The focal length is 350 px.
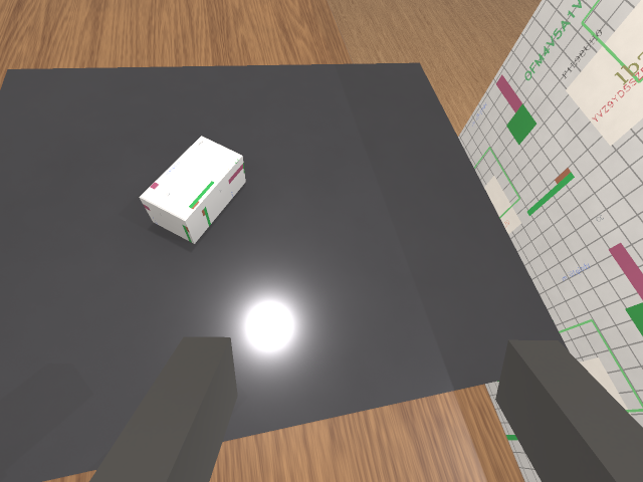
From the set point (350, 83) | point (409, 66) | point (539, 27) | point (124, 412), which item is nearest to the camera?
point (124, 412)

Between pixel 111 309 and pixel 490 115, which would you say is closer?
pixel 111 309

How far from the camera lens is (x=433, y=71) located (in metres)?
1.498

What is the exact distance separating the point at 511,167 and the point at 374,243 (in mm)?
492

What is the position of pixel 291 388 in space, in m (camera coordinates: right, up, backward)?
(-0.018, -0.088, -0.209)

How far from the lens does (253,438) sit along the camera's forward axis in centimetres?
19.4

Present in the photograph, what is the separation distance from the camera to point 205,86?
0.329 m

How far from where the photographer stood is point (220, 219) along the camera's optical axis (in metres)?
0.260

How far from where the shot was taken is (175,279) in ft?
0.765

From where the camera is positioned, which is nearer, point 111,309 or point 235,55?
point 111,309

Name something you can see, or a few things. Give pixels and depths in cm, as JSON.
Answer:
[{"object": "box", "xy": [195, 189], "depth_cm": 23.2}]

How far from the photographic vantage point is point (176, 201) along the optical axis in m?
0.226

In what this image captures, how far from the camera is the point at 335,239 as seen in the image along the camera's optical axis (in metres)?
0.263

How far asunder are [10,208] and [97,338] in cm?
12.2

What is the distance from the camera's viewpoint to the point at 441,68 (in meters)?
1.516

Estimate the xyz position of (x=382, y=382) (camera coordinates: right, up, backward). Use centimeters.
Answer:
(3.8, -8.8, -21.7)

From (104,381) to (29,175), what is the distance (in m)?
0.171

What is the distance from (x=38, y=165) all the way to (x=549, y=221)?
66.0 centimetres
